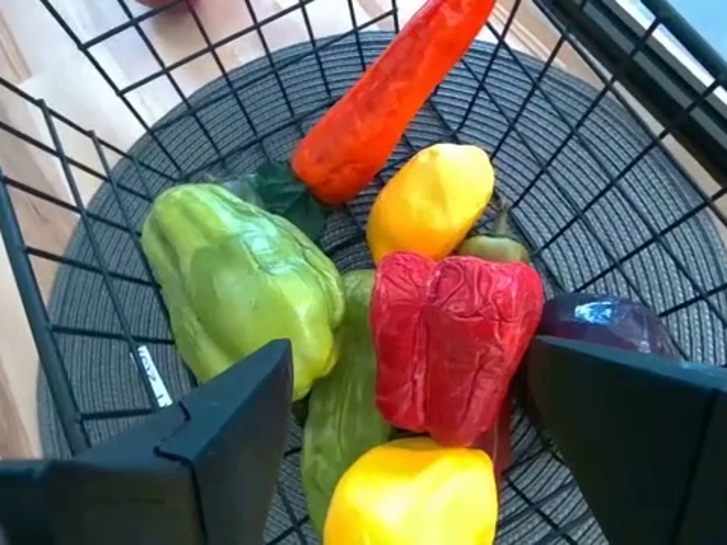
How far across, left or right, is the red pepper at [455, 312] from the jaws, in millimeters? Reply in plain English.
Measured left/right from the fingertips, the red pepper at [455, 312] sits 20 mm right.
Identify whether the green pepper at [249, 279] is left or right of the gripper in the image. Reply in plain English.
For alignment with the green pepper at [249, 279], the direction of travel is left.
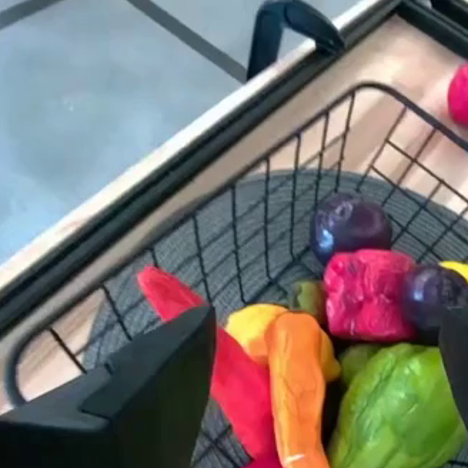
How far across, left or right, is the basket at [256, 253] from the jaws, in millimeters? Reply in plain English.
Measured left/right from the fingertips, the basket at [256, 253] sits 43 mm left.
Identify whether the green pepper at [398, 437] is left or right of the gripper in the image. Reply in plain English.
For alignment with the green pepper at [398, 437], the direction of travel is right.
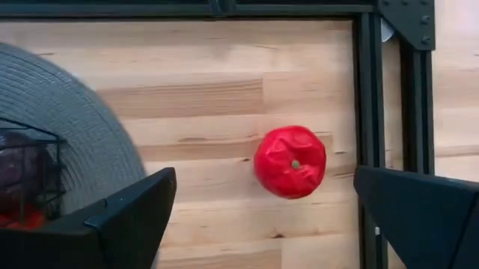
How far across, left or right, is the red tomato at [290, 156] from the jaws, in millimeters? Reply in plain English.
Measured left/right from the fingertips, the red tomato at [290, 156] sits 29 mm right.
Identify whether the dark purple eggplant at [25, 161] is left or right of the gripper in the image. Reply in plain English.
For alignment with the dark purple eggplant at [25, 161], the direction of travel is left.
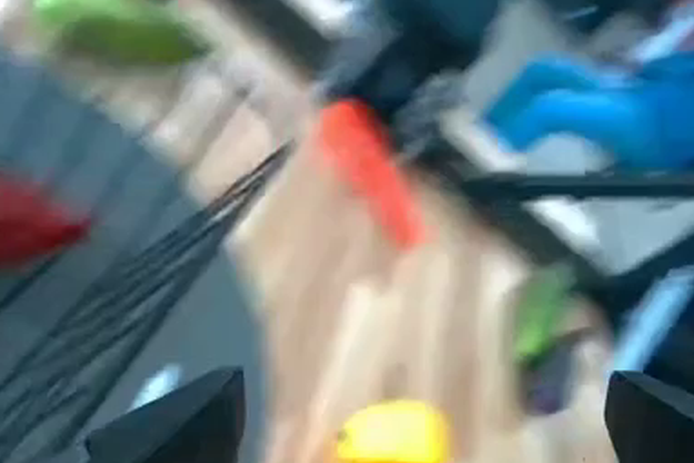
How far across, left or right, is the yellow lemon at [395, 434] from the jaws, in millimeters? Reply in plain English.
Measured left/right from the fingertips, the yellow lemon at [395, 434] sits 5 mm left.
